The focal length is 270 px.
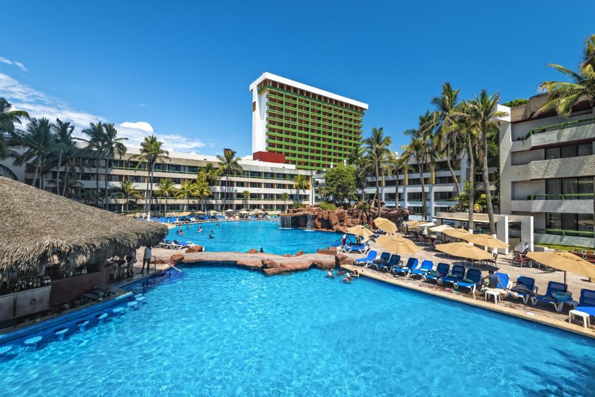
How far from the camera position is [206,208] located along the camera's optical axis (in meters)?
68.9

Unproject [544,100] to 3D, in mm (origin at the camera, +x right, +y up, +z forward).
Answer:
(22969, 9123, 25531)

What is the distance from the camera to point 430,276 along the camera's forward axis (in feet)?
53.8

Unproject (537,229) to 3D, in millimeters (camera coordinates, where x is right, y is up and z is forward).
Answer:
(22159, -2901, 25406)

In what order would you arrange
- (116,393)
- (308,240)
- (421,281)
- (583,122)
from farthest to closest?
(308,240) → (583,122) → (421,281) → (116,393)

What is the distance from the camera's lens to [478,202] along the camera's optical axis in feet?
102

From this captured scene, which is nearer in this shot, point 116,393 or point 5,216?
point 116,393

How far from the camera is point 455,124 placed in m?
27.0

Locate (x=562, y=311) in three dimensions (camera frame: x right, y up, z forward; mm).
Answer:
(11474, -4912, 11914)

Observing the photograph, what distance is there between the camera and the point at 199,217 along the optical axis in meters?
60.0

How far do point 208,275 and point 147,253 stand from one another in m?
4.20

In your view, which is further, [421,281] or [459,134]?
[459,134]

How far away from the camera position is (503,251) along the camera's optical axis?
2366 centimetres

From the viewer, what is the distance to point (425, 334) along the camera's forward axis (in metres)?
11.2

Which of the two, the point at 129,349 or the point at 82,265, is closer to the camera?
the point at 129,349

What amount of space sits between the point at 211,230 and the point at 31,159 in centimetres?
3569

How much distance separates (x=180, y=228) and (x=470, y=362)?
45.8 meters

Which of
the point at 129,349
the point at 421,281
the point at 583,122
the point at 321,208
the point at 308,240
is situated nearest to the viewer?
the point at 129,349

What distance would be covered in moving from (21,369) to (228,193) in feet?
211

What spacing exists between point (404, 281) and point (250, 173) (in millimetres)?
63375

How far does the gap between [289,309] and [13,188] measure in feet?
46.7

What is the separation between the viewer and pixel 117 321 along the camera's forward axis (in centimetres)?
1207

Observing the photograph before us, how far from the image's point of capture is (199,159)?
227ft
